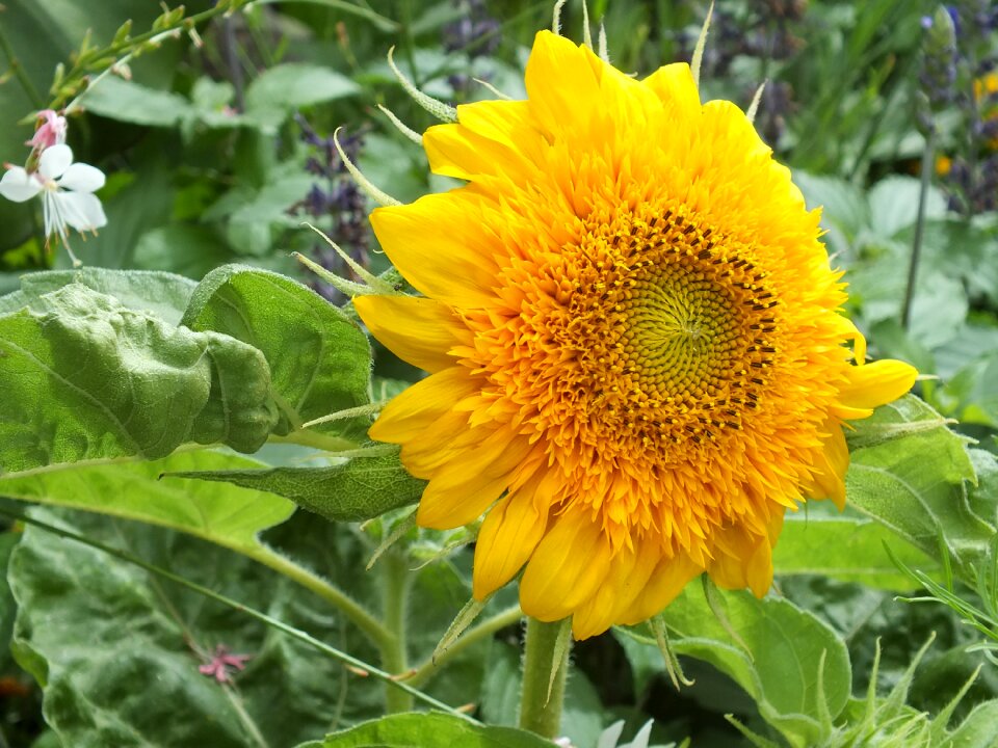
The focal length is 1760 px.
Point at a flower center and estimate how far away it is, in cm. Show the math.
Pixel: (662, 332)
Endpoints: (650, 206), (675, 457)
Size in the image = sqrt((675 - 650)**2 + (457 - 206)**2) = 252 px
Physical size ~ 6.1 cm
Depth = focal length * physical size / size in the image = 1760 * 6.1 / 252 = 42.6 cm
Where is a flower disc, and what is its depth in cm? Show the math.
Pixel: (616, 344)
Endpoints: (554, 36), (662, 606)
Size in the image = sqrt((662 - 554)**2 + (606 - 36)**2) = 580 px
Physical size ~ 13.7 cm
Depth = focal length * physical size / size in the image = 1760 * 13.7 / 580 = 41.6 cm
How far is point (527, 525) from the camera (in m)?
0.41
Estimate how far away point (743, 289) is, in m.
0.43
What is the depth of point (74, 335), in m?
0.38
